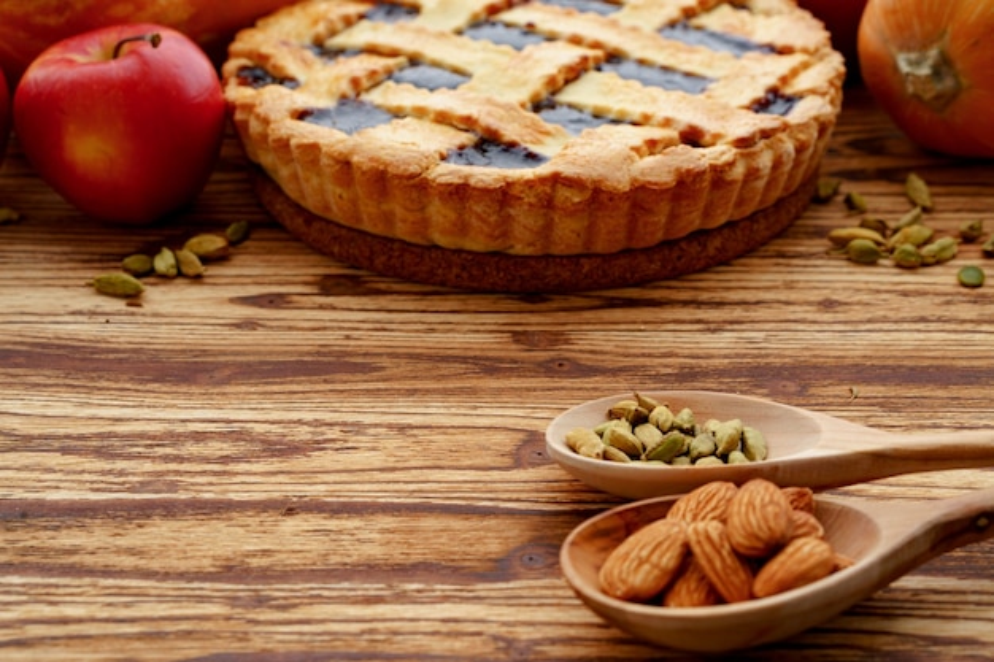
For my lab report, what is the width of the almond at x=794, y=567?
1 cm

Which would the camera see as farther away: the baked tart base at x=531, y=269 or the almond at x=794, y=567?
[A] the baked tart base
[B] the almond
A

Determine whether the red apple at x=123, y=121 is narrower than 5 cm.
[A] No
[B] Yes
A

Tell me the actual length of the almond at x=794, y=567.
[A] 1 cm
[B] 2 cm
B

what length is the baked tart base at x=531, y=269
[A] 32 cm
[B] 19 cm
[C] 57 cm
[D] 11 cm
B

